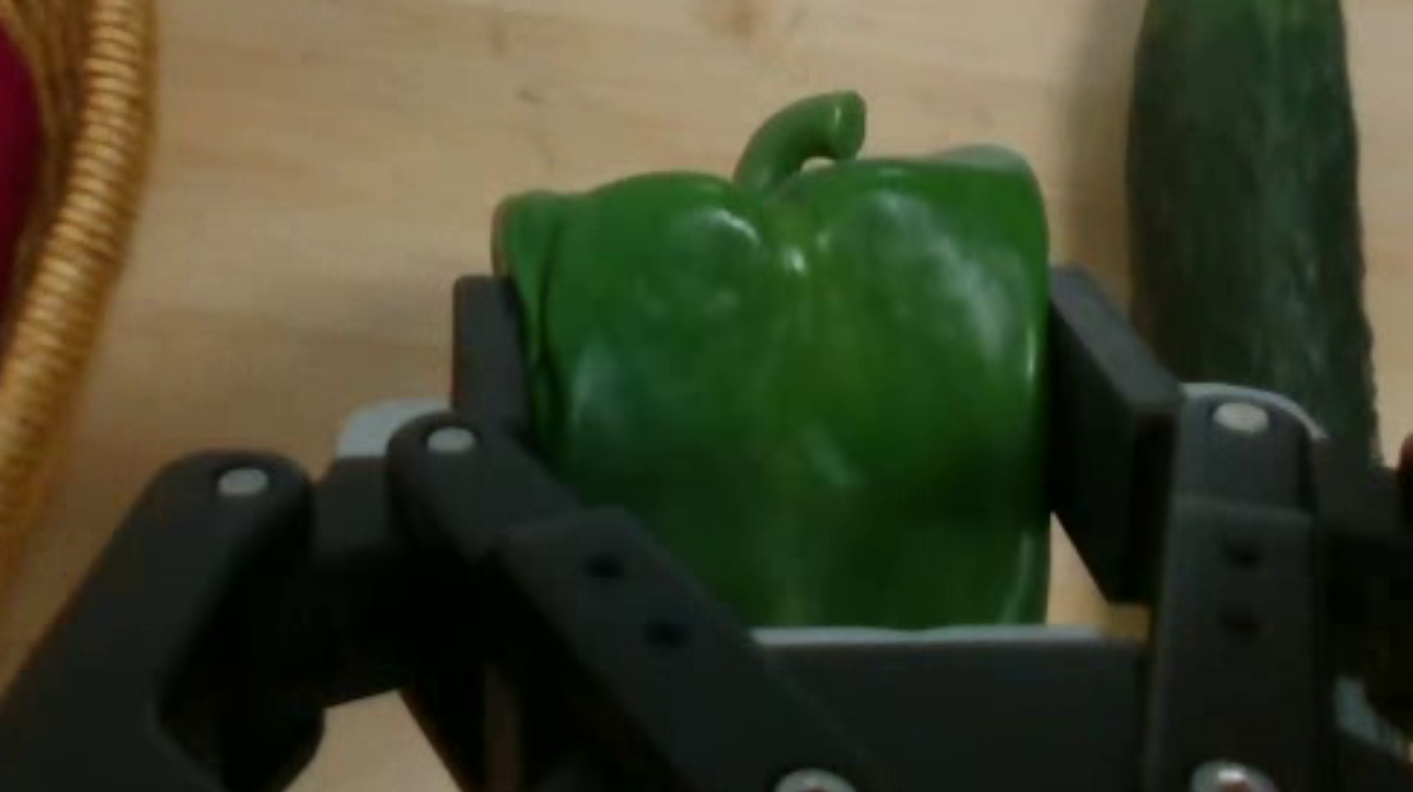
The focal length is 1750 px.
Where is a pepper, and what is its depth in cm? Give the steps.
Pixel: (784, 355)
Endpoints: (527, 364), (1044, 359)
Span in pixels = √((1044 − 527)² + (364 − 359)²) = 517 px
Physical span ≈ 5.1 cm
Distance = focal length × physical span ÷ span in pixels = 1750 × 5.1 ÷ 517 = 17.3 cm
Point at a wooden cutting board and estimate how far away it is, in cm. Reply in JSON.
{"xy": [436, 13], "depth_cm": 37.3}
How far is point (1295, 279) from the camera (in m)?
0.301
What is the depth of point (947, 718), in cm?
11.1
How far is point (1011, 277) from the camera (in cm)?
17.7
